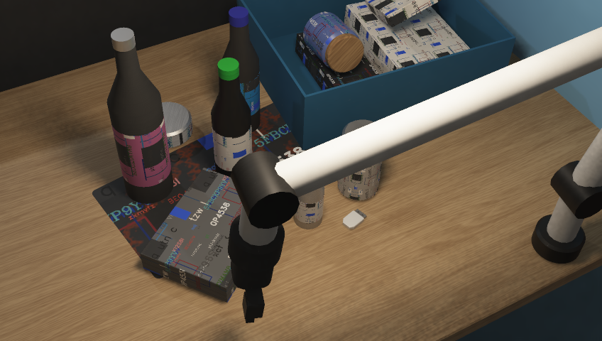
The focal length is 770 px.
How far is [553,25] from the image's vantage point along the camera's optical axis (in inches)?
53.57

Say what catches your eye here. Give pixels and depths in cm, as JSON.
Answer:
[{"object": "plug", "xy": [353, 219], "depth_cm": 118.6}, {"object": "jar", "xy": [333, 42], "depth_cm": 128.5}]

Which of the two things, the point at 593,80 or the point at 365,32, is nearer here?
the point at 593,80

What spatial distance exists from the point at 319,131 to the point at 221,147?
188 mm

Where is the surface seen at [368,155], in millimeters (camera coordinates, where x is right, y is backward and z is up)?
(71, -801, 15)

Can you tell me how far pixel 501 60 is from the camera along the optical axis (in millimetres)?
1349

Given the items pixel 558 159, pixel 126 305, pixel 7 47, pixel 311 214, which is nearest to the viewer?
pixel 126 305

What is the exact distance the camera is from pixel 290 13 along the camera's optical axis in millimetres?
1465

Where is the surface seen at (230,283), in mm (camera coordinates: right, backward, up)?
(-99, -1070, -158)

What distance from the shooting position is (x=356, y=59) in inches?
51.80

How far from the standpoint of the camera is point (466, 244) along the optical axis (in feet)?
3.83

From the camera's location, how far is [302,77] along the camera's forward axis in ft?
4.65

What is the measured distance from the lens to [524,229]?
3.906 feet

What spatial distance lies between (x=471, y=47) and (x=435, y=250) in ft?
1.56

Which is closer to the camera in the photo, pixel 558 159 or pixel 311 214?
pixel 311 214

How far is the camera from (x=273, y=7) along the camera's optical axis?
56.63 inches

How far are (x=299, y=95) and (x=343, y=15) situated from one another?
0.36m

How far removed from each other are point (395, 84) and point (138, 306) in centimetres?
54.5
